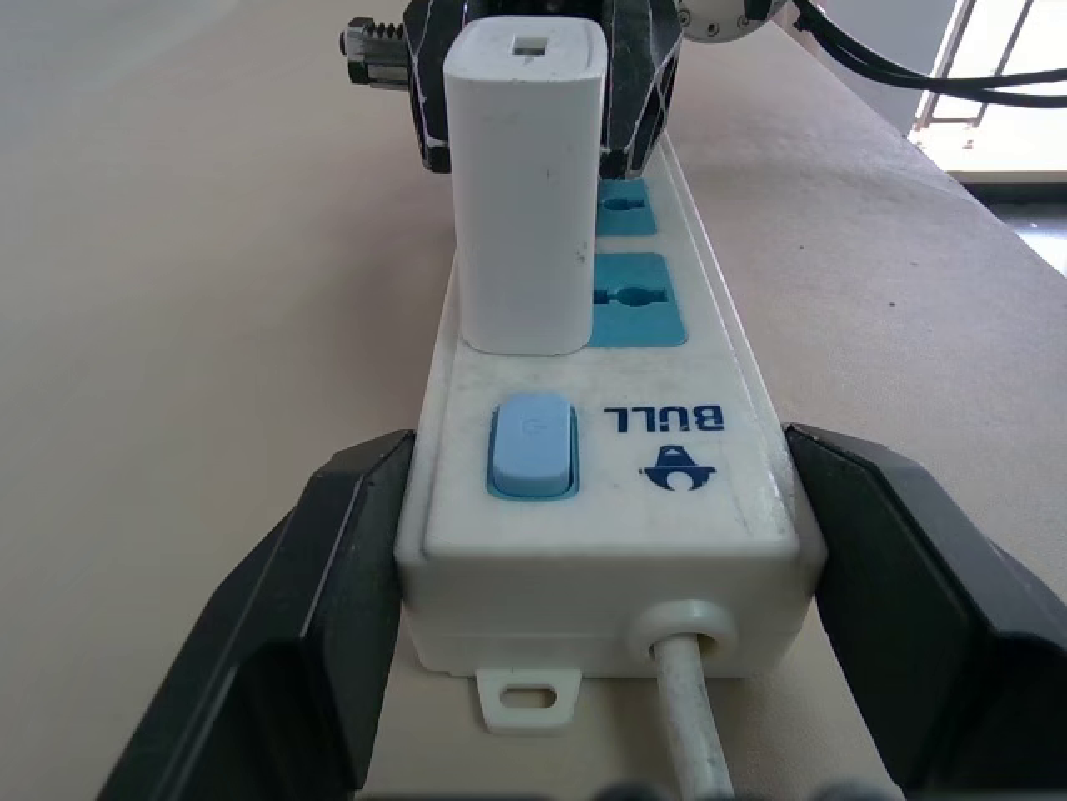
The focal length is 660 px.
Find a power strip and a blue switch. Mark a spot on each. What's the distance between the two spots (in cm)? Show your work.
Power strip: at (684, 533), depth ≈ 8.5 cm
Blue switch: at (530, 466), depth ≈ 9.1 cm
Difference in the image plane ≈ 2.1 cm
Depth difference = 9.1 - 8.5 = 0.6 cm
Total distance = sqrt(difference in the image plane^2 + depth difference^2) = sqrt(2.1^2 + 0.6^2) = 2.2 cm
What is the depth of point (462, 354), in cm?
11.7
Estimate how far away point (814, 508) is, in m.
0.091
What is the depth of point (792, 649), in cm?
10.6
